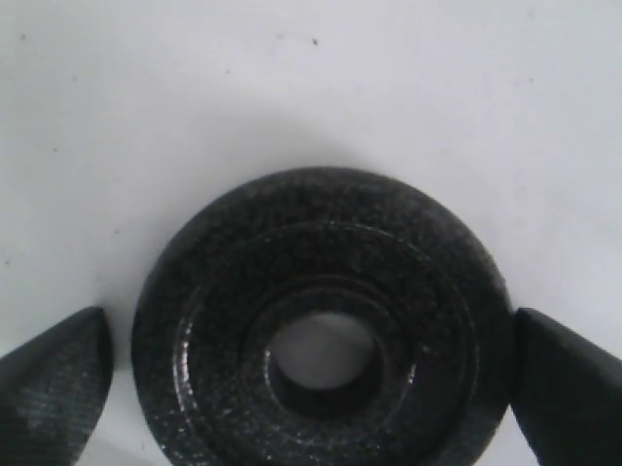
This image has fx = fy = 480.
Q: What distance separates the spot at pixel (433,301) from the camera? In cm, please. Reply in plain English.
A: The camera sees the spot at pixel (433,301) at a depth of 10.6 cm.
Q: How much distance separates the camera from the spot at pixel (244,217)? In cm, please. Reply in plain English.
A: The estimated depth of the spot at pixel (244,217) from the camera is 10.3 cm.
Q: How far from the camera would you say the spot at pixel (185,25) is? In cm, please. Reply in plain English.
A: The camera sees the spot at pixel (185,25) at a depth of 10.6 cm.
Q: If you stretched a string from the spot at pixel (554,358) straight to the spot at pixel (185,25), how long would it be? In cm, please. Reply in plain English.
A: The straight-line distance between the spot at pixel (554,358) and the spot at pixel (185,25) is 10.4 cm.
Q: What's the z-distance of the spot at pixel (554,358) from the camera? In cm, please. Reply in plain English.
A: The estimated depth of the spot at pixel (554,358) from the camera is 9.5 cm.
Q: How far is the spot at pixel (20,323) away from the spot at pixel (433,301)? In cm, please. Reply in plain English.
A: The estimated distance from the spot at pixel (433,301) to the spot at pixel (20,323) is 9.7 cm.
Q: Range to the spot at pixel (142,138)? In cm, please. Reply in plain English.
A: The spot at pixel (142,138) lies at roughly 11.0 cm from the camera.
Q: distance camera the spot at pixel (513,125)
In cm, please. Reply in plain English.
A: The spot at pixel (513,125) appears at a camera distance of 11.3 cm.
